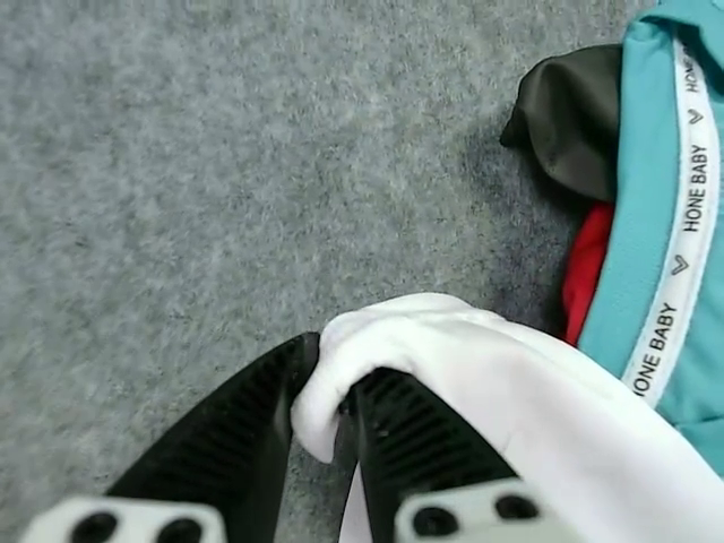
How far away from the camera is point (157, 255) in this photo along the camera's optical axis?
0.548 ft

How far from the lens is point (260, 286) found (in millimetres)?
173

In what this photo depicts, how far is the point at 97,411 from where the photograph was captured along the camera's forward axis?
162 mm

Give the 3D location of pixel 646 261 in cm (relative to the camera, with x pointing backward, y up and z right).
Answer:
(-15.0, 0.1, 8.6)

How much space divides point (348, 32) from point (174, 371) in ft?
0.425

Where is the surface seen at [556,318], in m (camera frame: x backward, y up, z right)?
(-0.195, -0.020, 0.078)

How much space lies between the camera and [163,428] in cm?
16.5

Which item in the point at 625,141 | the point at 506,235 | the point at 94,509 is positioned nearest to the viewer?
the point at 94,509

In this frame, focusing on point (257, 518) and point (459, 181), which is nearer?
point (257, 518)

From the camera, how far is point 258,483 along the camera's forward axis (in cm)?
8.6

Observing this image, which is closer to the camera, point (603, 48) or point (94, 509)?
point (94, 509)

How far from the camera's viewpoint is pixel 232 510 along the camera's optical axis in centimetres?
7.8

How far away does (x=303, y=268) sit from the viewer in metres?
0.176

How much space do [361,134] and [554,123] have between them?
0.064m

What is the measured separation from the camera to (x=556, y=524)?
0.073 metres

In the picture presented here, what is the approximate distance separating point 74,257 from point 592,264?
0.534 ft

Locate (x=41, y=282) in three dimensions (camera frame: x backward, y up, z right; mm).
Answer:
(-160, -5, -95)

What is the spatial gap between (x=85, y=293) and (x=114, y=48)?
0.079 meters

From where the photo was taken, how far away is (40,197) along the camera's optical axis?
0.526ft

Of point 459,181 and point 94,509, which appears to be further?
point 459,181

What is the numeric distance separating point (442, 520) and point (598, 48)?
158 millimetres

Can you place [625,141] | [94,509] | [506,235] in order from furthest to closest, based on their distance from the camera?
[506,235], [625,141], [94,509]

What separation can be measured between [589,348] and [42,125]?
0.594 ft
